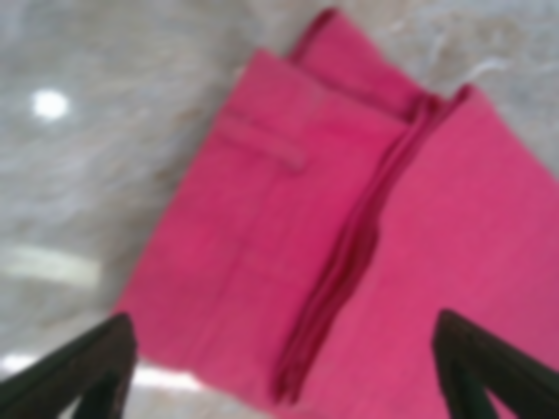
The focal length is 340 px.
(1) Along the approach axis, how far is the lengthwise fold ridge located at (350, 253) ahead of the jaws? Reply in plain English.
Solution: Looks like 3.7 in.
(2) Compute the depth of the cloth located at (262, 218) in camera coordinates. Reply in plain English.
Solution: Its depth is about 7.1 in.
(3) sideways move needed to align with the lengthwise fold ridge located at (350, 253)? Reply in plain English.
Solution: Probably 1.5 in to the right.
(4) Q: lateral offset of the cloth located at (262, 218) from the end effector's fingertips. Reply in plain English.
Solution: Close to 0.4 in to the left.
